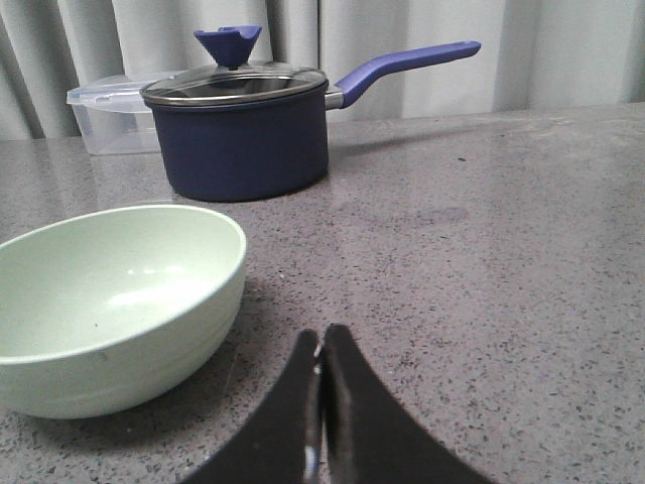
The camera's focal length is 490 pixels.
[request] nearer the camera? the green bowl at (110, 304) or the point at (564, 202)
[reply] The green bowl at (110, 304).
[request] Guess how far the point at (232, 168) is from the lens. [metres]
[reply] The point at (232, 168) sits about 0.418 m away.
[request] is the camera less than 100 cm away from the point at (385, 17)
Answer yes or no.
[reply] yes
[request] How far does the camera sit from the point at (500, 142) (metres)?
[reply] I'd estimate 0.536 m.
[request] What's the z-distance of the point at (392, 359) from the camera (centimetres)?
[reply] Approximately 23.6 cm.
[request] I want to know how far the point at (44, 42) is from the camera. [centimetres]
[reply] Roughly 68.3 cm.
